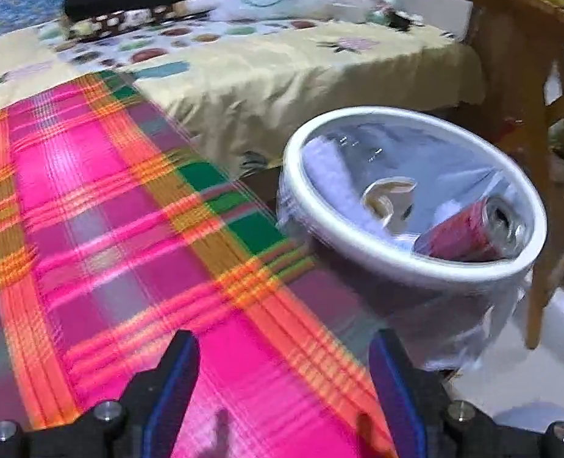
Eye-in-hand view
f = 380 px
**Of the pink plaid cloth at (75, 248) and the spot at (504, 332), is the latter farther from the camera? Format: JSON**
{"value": true}

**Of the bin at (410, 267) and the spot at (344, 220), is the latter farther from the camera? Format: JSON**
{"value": true}

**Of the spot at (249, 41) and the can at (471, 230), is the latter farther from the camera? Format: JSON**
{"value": false}

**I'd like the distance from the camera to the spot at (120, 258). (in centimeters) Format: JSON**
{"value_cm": 21.7}

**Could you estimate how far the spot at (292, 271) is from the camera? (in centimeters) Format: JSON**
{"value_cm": 22.0}

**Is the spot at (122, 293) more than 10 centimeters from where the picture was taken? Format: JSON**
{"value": true}

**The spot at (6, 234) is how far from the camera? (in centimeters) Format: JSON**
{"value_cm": 22.3}

